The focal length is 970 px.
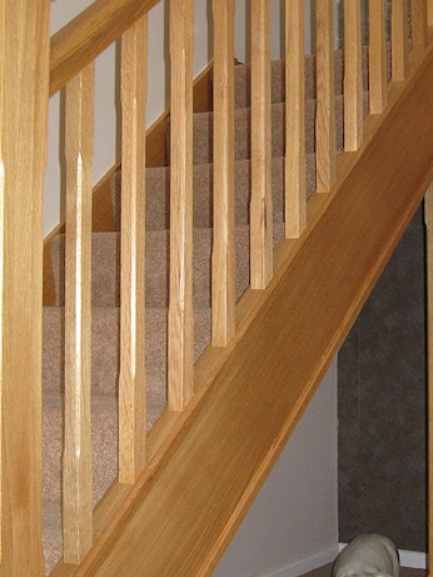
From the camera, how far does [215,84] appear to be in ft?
5.82

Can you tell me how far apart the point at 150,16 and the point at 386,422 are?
6.27ft

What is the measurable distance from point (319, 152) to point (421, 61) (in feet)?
2.17

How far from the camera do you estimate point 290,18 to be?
6.44 feet

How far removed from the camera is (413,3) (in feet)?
8.58

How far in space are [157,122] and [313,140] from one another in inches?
25.2

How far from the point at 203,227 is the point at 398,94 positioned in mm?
653

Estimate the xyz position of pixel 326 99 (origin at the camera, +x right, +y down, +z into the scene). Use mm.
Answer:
(237, -409, 2079)

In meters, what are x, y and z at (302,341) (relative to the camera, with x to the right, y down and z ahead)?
(0.18, 0.11, 2.01)

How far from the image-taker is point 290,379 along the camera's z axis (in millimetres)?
1974

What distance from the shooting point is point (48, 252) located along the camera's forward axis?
2.77 m

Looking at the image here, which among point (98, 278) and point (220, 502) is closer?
point (220, 502)

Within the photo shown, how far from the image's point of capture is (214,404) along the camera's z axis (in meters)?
1.74

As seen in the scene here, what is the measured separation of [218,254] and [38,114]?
529 millimetres

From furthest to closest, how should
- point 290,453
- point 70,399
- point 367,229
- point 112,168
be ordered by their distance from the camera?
point 290,453
point 112,168
point 367,229
point 70,399

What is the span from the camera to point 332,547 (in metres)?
4.15

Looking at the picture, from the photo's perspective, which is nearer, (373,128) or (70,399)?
(70,399)

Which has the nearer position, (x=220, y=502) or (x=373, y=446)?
(x=220, y=502)

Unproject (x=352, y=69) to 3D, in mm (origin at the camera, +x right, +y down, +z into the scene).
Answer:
(317, -510, 2228)

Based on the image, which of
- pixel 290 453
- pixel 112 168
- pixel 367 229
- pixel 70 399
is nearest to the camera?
pixel 70 399

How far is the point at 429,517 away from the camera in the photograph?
2849 millimetres

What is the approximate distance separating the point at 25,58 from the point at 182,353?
0.58 m

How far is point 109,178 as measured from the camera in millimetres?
3008
